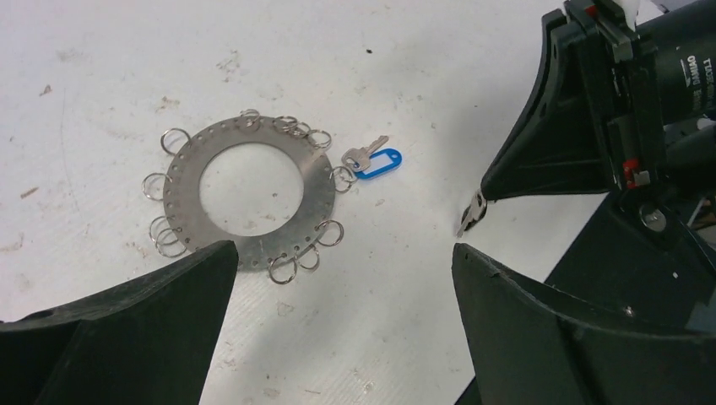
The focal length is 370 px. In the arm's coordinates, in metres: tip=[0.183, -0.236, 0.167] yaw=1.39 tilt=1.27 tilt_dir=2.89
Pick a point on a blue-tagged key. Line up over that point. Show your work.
Blue-tagged key: pixel (386, 159)
Going straight down, the gripper lands at: (312, 298)
Error right in the image ≈ 0.062 m
Error up in the image ≈ 0.127 m
Image right, in the arm's axes = (cos(yaw), sin(yaw)) = (cos(1.39), sin(1.39)) = (0.180, 0.984)
Image up, in the arm's axes = (-sin(yaw), cos(yaw)) = (-0.984, 0.180)
Move = error right * image right + error up * image up = 0.062 * (0.180, 0.984) + 0.127 * (-0.984, 0.180) = (-0.114, 0.084) m
Target = tip + move = (0.183, -0.236) + (-0.114, 0.084) = (0.069, -0.152) m
Length of the move = sqrt((-0.114)^2 + 0.084^2) = 0.142 m
Lined up already (within 0.02 m)? 0.142 >= 0.02, so no
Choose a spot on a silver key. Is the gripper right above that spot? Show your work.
Silver key: pixel (356, 158)
Going straight down, the gripper lands at: (312, 298)
Error right in the image ≈ 0.035 m
Error up in the image ≈ 0.126 m
Image right, in the arm's axes = (cos(yaw), sin(yaw)) = (cos(1.39), sin(1.39)) = (0.180, 0.984)
Image up, in the arm's axes = (-sin(yaw), cos(yaw)) = (-0.984, 0.180)
Move = error right * image right + error up * image up = 0.035 * (0.180, 0.984) + 0.126 * (-0.984, 0.180) = (-0.118, 0.057) m
Target = tip + move = (0.183, -0.236) + (-0.118, 0.057) = (0.065, -0.179) m
Length of the move = sqrt((-0.118)^2 + 0.057^2) = 0.131 m
Lined up (within 0.02 m)? 0.131 >= 0.02, so no
